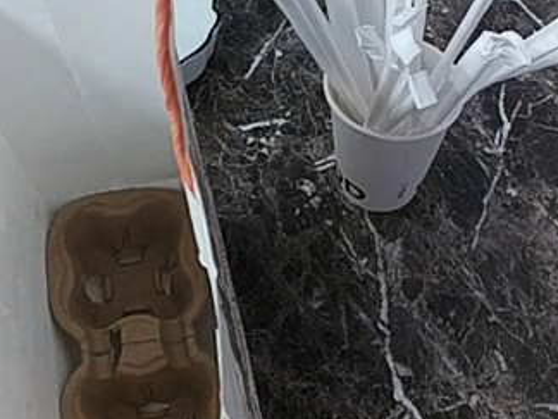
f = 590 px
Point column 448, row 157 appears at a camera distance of 45.6 cm.
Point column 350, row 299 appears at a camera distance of 40.2 cm.
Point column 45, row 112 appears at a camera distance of 30.2 cm.
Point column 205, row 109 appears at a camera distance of 49.1 cm.
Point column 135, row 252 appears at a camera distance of 41.0 cm.
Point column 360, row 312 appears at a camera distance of 39.7 cm.
